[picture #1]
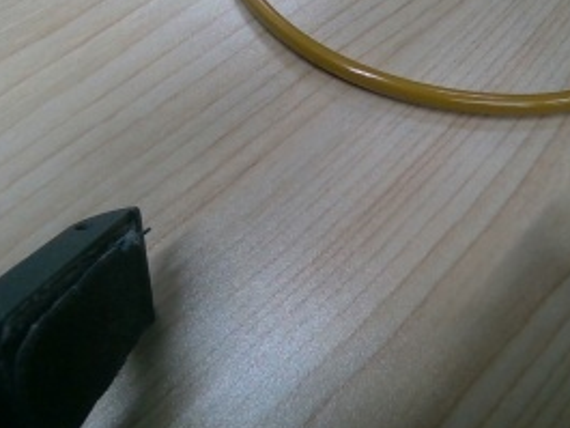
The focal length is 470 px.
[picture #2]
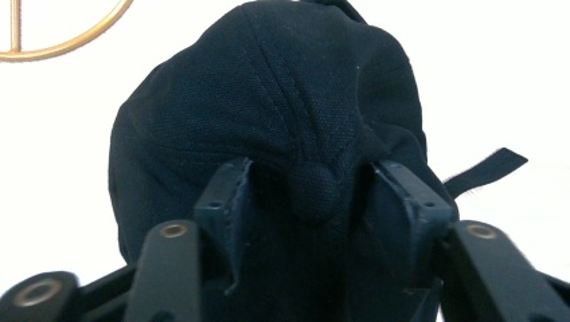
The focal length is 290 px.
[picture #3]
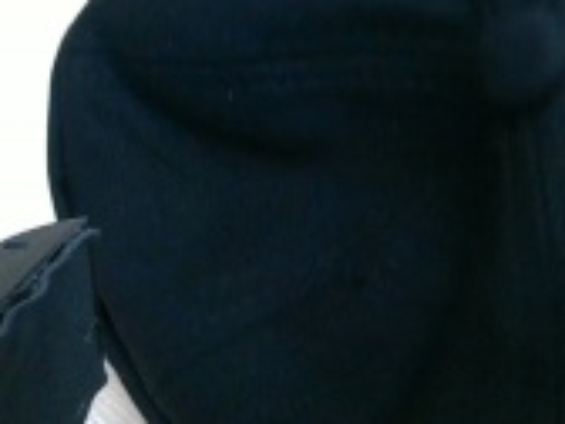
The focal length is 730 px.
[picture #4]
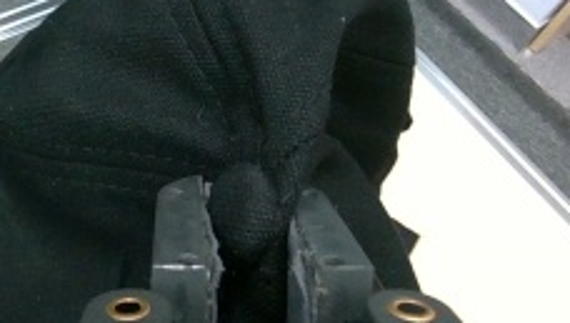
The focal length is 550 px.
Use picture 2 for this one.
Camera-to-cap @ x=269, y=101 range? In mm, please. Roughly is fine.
Its depth is about 94 millimetres.
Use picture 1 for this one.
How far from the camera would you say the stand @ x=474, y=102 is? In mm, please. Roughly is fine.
108 millimetres from the camera.
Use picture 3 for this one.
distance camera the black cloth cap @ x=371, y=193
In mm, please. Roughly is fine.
That's 145 millimetres.
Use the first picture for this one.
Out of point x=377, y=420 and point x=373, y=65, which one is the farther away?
Point x=373, y=65, by depth.
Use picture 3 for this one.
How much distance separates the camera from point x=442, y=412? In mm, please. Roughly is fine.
Close to 137 millimetres.
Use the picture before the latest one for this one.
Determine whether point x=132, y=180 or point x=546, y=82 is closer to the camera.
Point x=546, y=82 is the nearer one.
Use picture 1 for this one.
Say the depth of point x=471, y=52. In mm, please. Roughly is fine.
About 120 millimetres.
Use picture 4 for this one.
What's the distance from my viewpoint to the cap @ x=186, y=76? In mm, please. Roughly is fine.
It's about 109 millimetres away.
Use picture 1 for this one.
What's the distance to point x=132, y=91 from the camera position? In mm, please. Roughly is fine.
The depth is 123 millimetres.
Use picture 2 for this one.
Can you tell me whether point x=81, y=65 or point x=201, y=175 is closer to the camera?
Point x=201, y=175 is closer to the camera.
